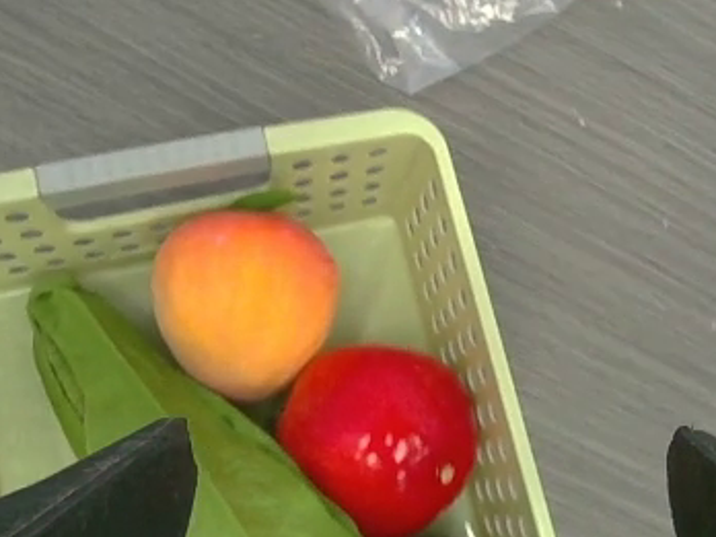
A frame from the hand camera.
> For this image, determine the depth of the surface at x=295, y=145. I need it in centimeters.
Around 30.0 centimeters.
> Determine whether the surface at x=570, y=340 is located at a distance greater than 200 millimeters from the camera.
yep
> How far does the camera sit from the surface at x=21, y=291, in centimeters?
About 35.8 centimeters.
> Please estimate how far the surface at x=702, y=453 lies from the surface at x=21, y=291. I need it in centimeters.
It comes to 30.7 centimeters.
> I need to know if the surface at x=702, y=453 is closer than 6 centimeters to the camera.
nope
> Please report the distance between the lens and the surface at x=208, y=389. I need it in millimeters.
311 millimeters.
